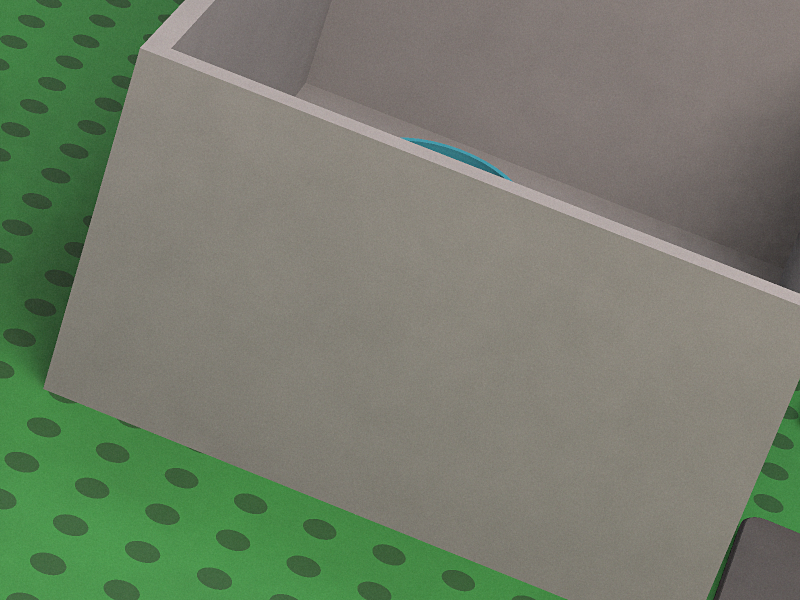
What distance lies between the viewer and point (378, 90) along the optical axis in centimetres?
166.7

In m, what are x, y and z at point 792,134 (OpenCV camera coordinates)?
(0.208, -0.088, 1.619)

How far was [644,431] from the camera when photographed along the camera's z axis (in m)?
1.27

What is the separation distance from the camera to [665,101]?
1.63 m

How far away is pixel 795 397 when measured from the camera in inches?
60.44

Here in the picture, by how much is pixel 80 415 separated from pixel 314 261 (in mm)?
131

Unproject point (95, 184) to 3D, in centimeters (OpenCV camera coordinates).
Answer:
(-15.0, -5.7, 151.0)

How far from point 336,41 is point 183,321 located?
39.2cm

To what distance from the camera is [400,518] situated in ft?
4.32

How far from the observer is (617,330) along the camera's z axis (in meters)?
1.25

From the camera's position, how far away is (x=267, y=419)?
4.309 feet

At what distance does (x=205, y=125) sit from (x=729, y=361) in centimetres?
23.6

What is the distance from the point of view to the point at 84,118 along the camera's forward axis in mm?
1567

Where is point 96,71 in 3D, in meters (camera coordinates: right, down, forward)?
(-0.160, -0.121, 1.618)

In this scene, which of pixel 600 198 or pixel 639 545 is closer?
pixel 639 545

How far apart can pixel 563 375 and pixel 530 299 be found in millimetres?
36

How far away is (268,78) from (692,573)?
387 mm

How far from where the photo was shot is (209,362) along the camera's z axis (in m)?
1.31

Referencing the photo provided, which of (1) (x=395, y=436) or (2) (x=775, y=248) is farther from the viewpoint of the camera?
(2) (x=775, y=248)

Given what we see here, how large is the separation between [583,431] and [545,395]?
2.2 centimetres
